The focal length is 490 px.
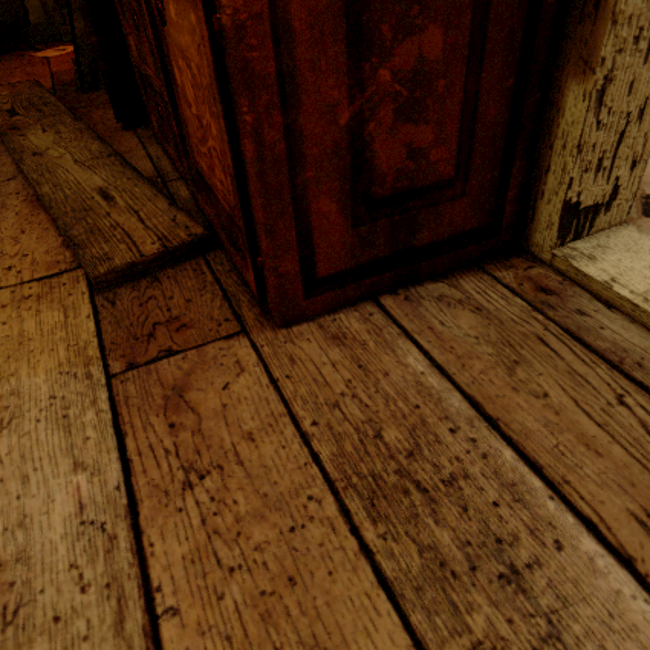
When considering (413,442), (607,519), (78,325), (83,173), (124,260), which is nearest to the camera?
(607,519)

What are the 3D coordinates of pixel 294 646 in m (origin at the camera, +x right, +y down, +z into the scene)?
(-0.03, 0.33, 0.51)

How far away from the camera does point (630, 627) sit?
0.50 metres

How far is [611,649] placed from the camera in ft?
1.59

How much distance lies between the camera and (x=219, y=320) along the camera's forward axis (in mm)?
922

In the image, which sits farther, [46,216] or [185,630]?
[46,216]

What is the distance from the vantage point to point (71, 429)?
751 millimetres

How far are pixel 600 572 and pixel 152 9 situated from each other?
3.93ft

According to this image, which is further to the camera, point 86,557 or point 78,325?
point 78,325

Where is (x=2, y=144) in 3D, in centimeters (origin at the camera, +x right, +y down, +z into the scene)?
(-112, -63, 174)

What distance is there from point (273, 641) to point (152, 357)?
0.50m

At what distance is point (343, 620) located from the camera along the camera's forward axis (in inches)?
20.7

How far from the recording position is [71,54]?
9.48ft

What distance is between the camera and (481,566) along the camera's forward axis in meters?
0.55

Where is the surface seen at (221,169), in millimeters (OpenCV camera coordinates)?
(-187, -285, 893)

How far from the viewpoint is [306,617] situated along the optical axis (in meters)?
0.53

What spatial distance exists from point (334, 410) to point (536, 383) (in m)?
0.32

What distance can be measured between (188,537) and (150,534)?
1.9 inches

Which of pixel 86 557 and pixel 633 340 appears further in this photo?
pixel 633 340

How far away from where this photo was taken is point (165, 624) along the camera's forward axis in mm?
537

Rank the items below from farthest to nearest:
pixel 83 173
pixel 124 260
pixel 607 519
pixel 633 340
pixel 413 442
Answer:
pixel 83 173, pixel 124 260, pixel 633 340, pixel 413 442, pixel 607 519

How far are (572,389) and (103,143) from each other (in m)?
1.52

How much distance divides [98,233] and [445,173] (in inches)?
30.3
